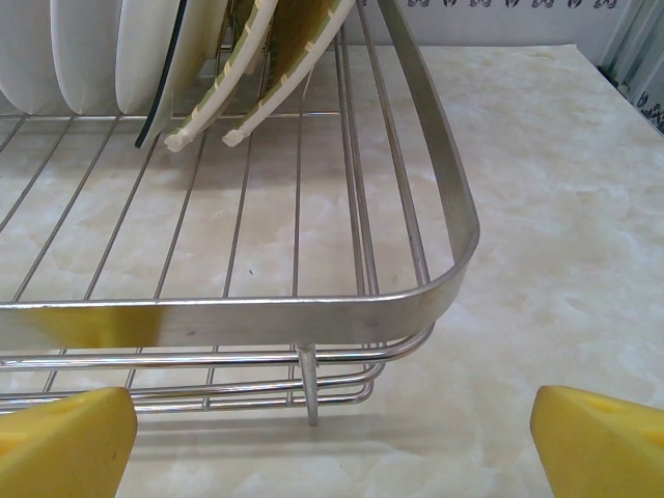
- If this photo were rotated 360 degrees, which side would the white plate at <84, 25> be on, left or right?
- Left.
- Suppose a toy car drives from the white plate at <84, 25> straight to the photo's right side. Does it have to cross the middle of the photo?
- Yes.
